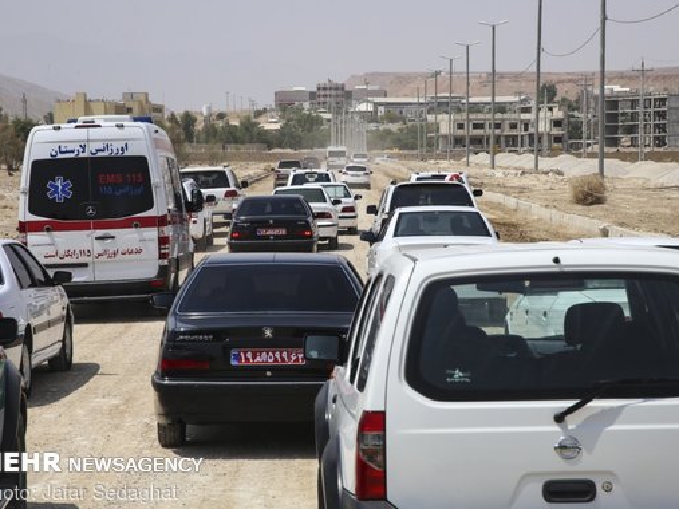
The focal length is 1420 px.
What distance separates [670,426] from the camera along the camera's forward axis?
5.07 metres

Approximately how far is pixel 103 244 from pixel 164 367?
33.0 feet

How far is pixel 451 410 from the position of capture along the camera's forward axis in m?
5.08

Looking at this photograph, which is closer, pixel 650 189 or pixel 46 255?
pixel 46 255

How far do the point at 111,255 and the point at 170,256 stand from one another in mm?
943

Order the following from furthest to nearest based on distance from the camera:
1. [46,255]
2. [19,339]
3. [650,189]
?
[650,189], [46,255], [19,339]

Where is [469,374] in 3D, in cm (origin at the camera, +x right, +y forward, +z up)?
(47, 519, -44)

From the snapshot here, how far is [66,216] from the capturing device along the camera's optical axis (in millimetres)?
20092

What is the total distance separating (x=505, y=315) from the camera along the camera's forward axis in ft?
19.7

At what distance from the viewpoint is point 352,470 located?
5.28 m

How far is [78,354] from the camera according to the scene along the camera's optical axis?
1675cm

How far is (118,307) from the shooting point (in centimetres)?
2265

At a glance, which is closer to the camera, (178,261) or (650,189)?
(178,261)

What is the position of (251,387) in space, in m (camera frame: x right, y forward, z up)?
(-0.63, 10.16, -0.95)

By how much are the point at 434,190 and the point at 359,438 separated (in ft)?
68.0

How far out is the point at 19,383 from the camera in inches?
312

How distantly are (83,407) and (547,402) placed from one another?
320 inches

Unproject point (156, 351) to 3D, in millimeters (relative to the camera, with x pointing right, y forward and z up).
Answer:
(-2133, 16579, -1129)

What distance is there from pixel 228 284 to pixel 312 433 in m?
1.35

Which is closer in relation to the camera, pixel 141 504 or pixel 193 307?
pixel 141 504

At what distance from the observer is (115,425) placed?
38.1 feet

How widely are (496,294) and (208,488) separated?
423 cm

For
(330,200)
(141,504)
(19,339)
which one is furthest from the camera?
(330,200)
